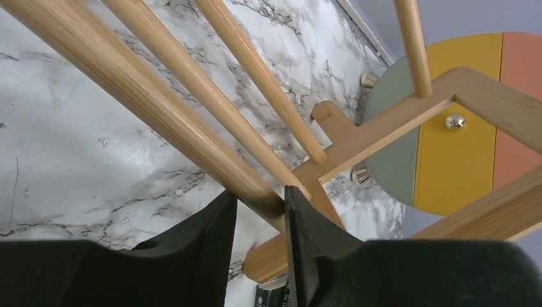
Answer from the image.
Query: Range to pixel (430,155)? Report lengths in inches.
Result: Approx. 13.9 inches.
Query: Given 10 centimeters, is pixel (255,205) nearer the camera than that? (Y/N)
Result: N.
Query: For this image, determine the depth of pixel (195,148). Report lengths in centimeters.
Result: Approx. 11.0 centimeters.
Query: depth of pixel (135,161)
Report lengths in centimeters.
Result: Approx. 17.7 centimeters.
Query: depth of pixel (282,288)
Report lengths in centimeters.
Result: Approx. 27.7 centimeters.
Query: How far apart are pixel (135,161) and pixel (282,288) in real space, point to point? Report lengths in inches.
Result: Approx. 7.5 inches.
